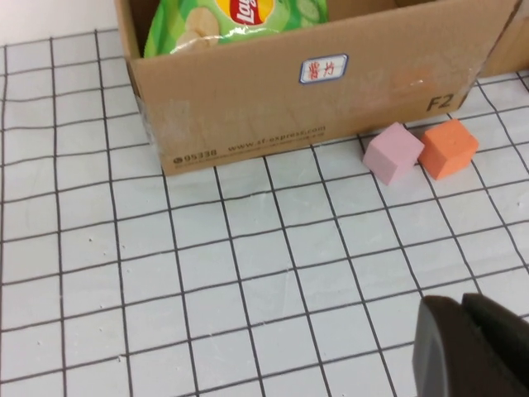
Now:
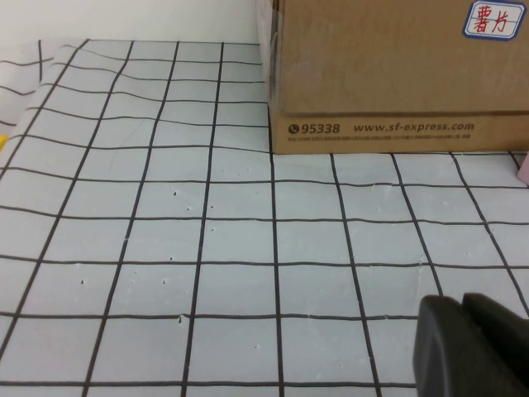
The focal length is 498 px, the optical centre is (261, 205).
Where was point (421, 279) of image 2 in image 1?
[287, 283]
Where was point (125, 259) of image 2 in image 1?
[65, 315]
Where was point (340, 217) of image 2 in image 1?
[226, 236]
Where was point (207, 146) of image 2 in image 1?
[107, 182]
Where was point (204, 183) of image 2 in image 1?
[112, 222]
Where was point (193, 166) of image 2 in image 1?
[99, 205]
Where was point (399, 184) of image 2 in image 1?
[271, 190]
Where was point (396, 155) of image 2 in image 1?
[267, 158]
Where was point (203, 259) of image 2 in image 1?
[126, 301]
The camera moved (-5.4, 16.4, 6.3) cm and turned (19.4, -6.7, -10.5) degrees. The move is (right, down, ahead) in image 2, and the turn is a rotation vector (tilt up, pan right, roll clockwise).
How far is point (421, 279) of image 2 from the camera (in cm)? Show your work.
Same point in image 1: (287, 283)
Lens distortion: small
Corrected for the turn = (287, 283) rotated by (-19.4, 6.7, 10.5) degrees = (319, 485)
Disparity in y = 485 - 279 = 206 px
Pixels from centre = 485 - 205 = 280 px
Depth = (focal length × move down - pixels from centre × move ahead) / disparity = (498 × 16.4 - 280 × 6.3) / 206 = (8167.2 - 1764) / 206 = 6403.2 / 206 = 31.1 cm
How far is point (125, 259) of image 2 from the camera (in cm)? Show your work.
Same point in image 1: (65, 315)
Lens distortion: small
Corrected for the turn = (65, 315) rotated by (-19.4, 6.7, 10.5) degrees = (75, 465)
Disparity in y = 465 - 259 = 206 px
Pixels from centre = 465 - 205 = 260 px
Depth = (focal length × move down - pixels from centre × move ahead) / disparity = (498 × 16.4 - 260 × 6.3) / 206 = (8167.2 - 1638) / 206 = 6529.2 / 206 = 31.7 cm
